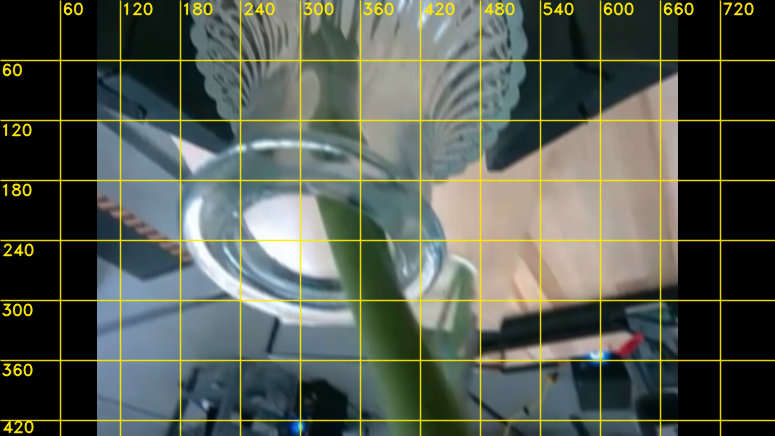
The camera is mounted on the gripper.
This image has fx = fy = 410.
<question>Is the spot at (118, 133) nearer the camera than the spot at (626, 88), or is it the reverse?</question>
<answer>The spot at (626, 88)</answer>
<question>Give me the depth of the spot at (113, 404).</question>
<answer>424.2 centimeters</answer>
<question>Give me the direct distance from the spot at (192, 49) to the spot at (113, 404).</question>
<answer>534.3 centimeters</answer>
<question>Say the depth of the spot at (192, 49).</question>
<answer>7.6 centimeters</answer>
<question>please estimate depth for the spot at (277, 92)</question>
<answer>7.7 centimeters</answer>
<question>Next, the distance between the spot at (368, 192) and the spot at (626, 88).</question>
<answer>4.4 centimeters</answer>
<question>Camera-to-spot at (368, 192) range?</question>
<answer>6.8 centimeters</answer>
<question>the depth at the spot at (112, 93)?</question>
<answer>6.7 centimeters</answer>
